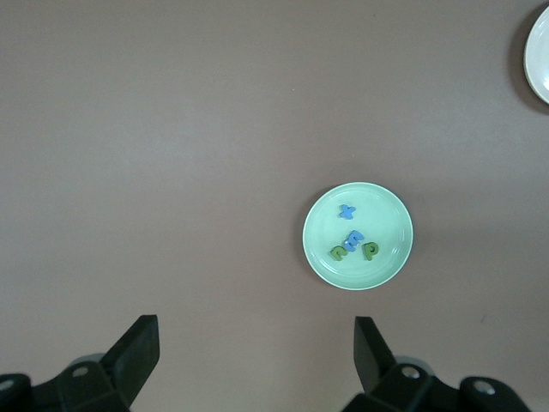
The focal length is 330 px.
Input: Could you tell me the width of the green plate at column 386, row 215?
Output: Somewhere near 20.1 centimeters.
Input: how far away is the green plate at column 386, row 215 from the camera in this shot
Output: Looks like 61.8 centimeters.
